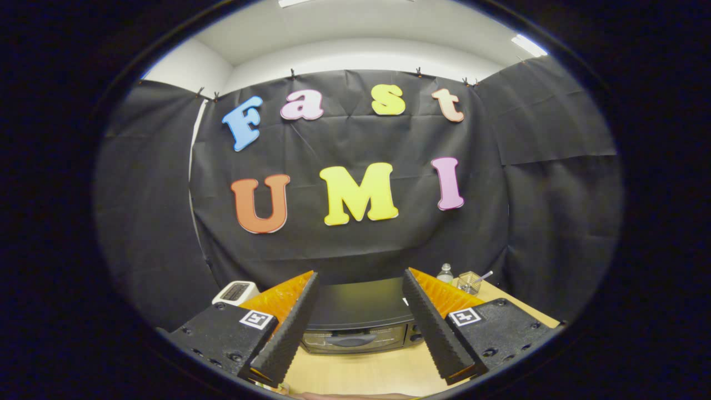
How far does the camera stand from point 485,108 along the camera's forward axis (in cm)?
92.8

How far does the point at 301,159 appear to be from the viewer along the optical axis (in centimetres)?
86.2

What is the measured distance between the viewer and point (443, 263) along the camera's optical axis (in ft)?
2.914

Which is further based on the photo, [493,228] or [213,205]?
[493,228]

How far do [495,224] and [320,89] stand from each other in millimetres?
1452

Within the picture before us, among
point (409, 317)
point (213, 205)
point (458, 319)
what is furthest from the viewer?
point (213, 205)

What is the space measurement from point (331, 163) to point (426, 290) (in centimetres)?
85.7

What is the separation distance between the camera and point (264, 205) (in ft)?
2.680

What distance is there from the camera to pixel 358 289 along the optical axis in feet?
1.744

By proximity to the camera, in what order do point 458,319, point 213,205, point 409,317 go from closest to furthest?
point 458,319
point 409,317
point 213,205

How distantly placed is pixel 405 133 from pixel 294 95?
2.398 feet

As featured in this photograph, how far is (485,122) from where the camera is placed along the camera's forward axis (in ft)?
3.072

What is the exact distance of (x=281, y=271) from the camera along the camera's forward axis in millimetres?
807

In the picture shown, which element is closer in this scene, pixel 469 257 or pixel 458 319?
pixel 458 319

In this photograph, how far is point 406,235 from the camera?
2.844 ft

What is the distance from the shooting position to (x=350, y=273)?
0.843m

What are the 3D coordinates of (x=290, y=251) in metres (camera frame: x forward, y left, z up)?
(0.817, 0.340, -0.249)

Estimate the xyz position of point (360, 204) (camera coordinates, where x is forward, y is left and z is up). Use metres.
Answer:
(0.872, -0.003, 0.014)

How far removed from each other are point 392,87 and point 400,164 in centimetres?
63.6

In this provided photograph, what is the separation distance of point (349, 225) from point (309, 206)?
0.216m

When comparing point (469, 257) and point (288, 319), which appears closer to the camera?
point (288, 319)

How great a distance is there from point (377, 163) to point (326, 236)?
1.595 feet

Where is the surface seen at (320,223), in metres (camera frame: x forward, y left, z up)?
(0.845, 0.186, -0.089)
